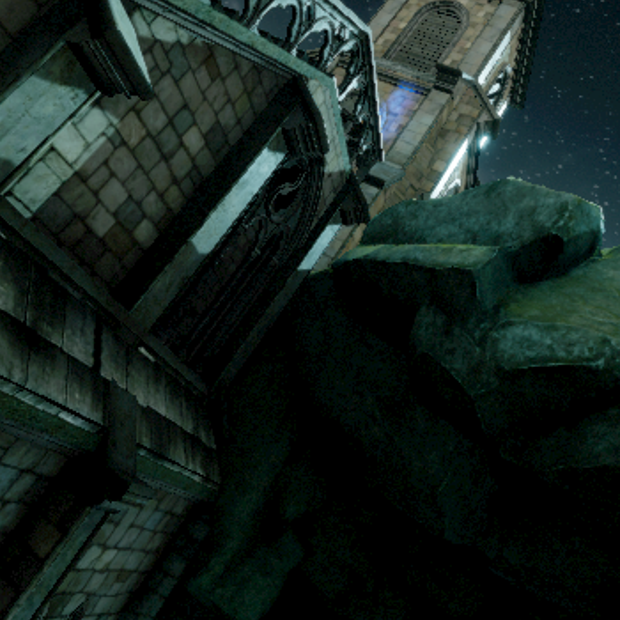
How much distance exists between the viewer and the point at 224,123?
8.10m

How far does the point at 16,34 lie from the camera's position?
527 cm

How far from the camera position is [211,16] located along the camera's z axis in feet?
22.2

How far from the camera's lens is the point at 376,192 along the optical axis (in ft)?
51.8

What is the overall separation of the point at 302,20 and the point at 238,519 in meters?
8.36

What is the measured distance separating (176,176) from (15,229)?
2598 mm

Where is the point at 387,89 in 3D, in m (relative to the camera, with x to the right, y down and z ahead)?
(2.61, -7.25, 18.15)

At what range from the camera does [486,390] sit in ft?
23.5

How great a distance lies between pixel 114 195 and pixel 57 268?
4.10ft

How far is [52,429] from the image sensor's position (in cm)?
612

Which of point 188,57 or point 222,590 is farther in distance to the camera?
point 222,590

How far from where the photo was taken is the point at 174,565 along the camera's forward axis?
10208 mm

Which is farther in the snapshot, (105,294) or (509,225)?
(509,225)

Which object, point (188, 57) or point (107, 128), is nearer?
point (107, 128)

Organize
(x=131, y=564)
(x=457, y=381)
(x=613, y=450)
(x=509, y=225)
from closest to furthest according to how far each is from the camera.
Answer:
(x=613, y=450) < (x=457, y=381) < (x=509, y=225) < (x=131, y=564)

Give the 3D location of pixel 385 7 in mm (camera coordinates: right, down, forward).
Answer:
(2975, -11576, 21055)

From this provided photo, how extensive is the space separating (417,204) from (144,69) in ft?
18.0

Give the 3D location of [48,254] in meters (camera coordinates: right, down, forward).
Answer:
(-2.61, -0.58, 6.08)

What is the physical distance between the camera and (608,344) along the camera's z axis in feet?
21.1

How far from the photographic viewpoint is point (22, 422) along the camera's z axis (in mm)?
5720

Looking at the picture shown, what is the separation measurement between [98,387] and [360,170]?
312 inches

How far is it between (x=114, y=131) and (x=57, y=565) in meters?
4.84

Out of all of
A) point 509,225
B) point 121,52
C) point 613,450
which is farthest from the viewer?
point 509,225
